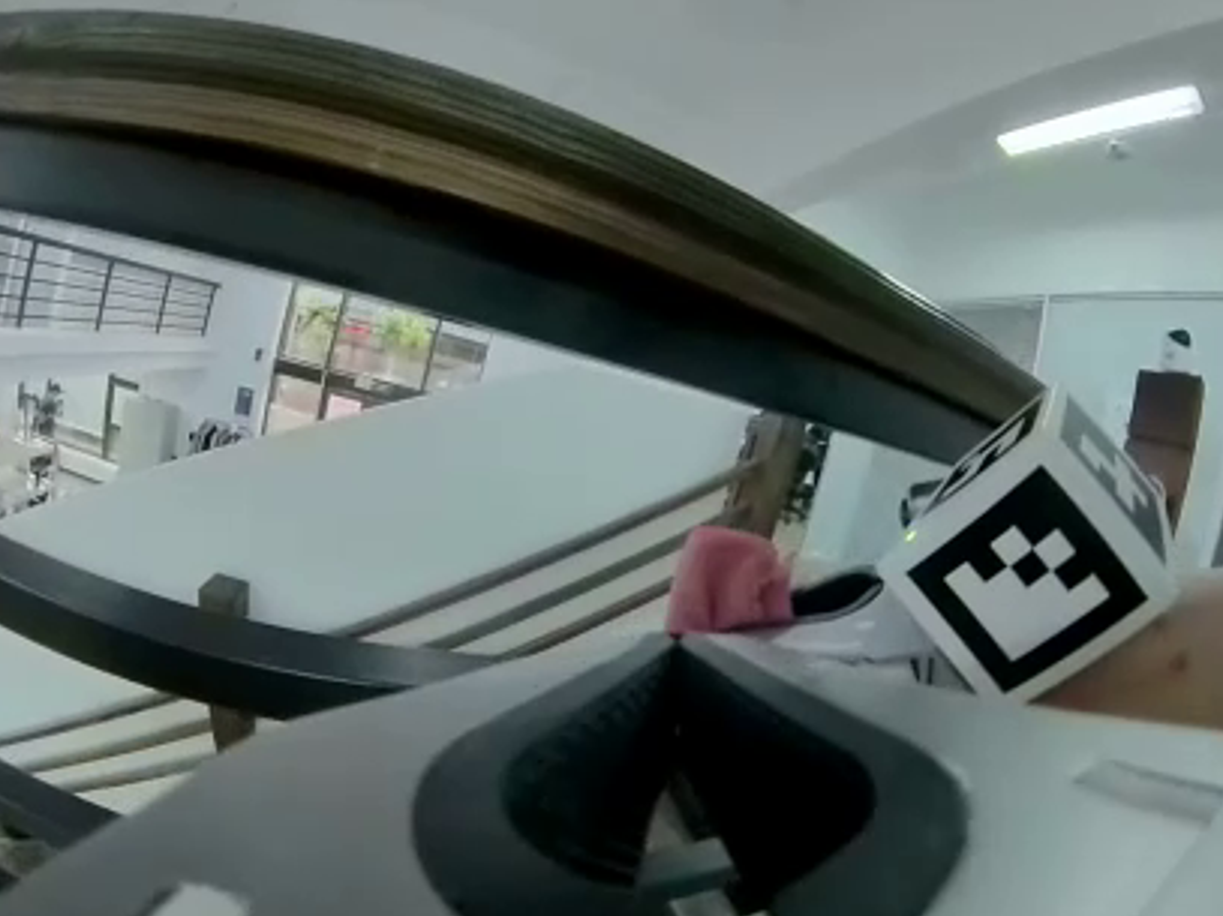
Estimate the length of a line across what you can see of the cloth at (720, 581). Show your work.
Physical size ≈ 5.8 cm
Opposite edges: (671, 581), (788, 581)
Size in the image = 788 - 671 = 117 px
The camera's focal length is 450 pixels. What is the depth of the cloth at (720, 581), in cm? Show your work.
Depth = focal length × physical size / size in the image = 450 × 5.8 / 117 = 22.3 cm
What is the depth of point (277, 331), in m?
5.049
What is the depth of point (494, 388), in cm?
141.8
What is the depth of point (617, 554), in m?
1.628
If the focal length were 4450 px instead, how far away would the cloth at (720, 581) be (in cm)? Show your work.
Depth = focal length × physical size / size in the image = 4450 × 5.8 / 117 = 220.6 cm
